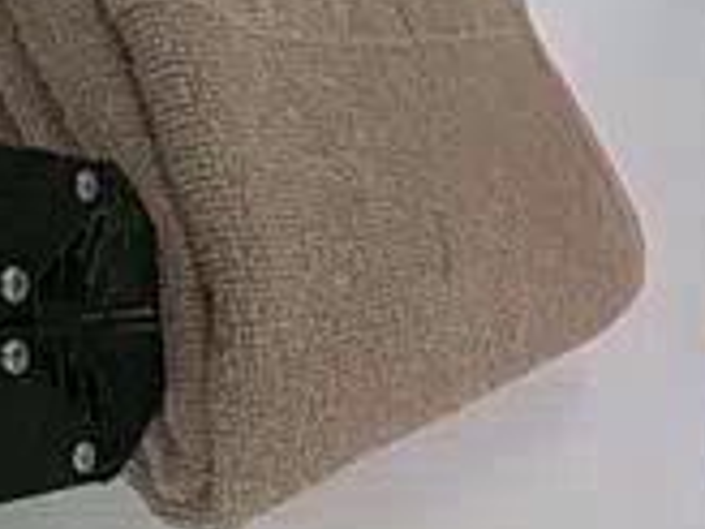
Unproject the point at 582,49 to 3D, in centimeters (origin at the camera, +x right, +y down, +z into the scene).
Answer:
(9.6, -9.0, 38.5)

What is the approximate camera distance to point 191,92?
0.197m

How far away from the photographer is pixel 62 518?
0.705 ft

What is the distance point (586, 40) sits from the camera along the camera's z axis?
1.272 feet

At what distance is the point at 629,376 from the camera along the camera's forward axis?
1.173ft

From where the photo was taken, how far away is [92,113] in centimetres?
20.0

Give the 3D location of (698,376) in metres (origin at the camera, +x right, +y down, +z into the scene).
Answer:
(0.150, 0.048, 0.388)

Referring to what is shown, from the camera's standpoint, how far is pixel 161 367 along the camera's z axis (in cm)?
20.0

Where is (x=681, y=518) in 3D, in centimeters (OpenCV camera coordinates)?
(13.3, 10.3, 35.9)

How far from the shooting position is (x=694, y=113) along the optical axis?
0.432 meters

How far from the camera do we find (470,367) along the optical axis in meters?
0.247

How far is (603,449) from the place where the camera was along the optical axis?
0.338m
